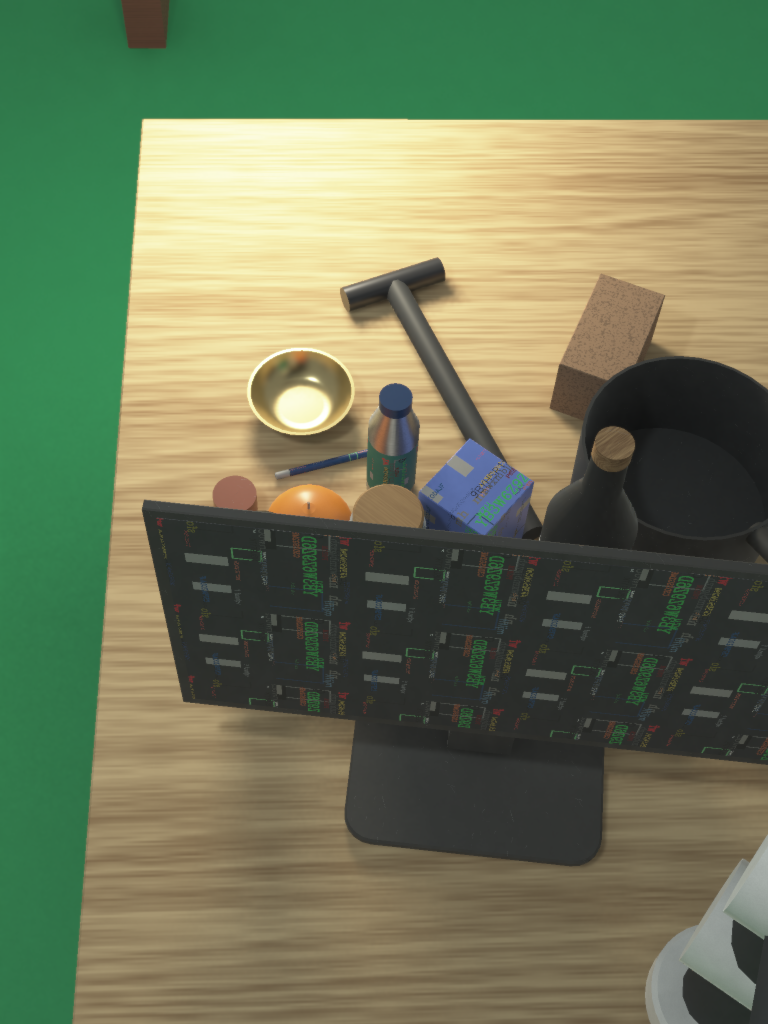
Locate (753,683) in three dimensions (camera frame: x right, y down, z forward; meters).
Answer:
(0.274, 0.127, 1.081)

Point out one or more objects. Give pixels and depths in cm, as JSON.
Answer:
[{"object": "pen", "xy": [321, 464], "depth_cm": 142.6}, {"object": "pot", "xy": [689, 455], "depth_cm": 144.8}]

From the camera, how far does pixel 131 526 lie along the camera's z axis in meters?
1.392

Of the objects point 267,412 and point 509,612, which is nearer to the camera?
point 509,612

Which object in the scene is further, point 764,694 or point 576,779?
point 576,779

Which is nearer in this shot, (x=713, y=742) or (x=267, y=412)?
(x=713, y=742)

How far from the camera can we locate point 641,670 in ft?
3.550

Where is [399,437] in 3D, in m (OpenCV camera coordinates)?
(0.014, -0.067, 1.318)

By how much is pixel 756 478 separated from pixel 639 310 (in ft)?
0.662

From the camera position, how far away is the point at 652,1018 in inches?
45.54

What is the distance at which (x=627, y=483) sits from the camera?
4.689 ft

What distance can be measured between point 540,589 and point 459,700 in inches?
7.91

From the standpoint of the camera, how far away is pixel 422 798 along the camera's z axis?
1.251m

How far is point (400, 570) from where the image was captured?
989 mm

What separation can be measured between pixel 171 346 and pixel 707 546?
0.585m

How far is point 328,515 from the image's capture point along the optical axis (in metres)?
1.318

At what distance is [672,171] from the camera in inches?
65.04

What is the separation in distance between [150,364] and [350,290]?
0.220 metres
